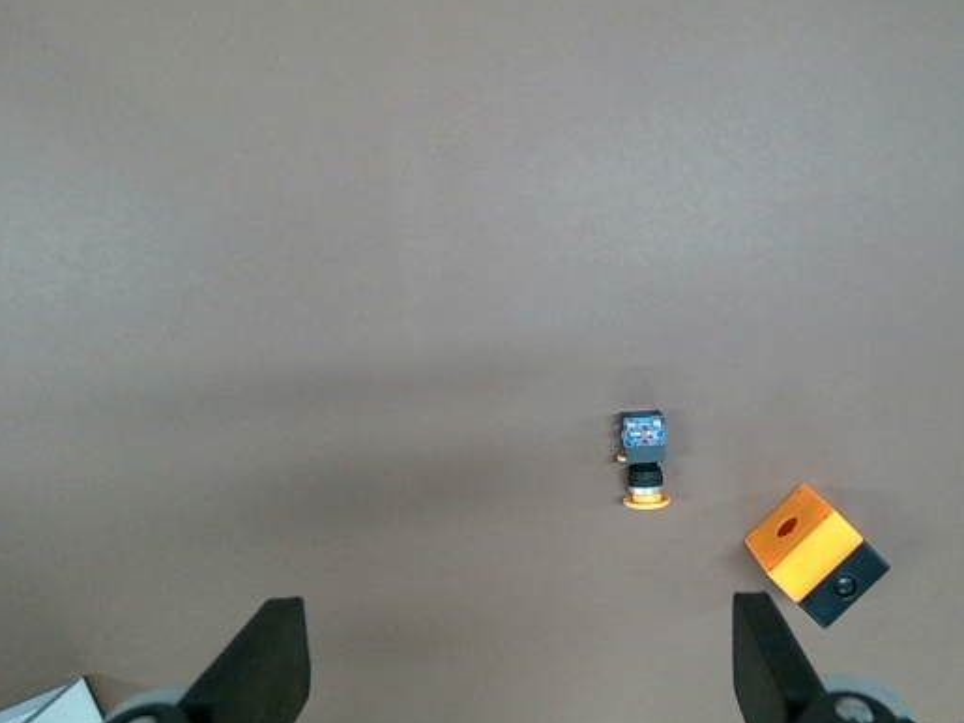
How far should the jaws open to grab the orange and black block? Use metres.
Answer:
0.092 m
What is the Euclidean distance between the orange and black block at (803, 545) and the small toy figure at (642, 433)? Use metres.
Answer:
0.147 m
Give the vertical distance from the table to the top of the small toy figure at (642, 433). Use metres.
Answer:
0.030 m
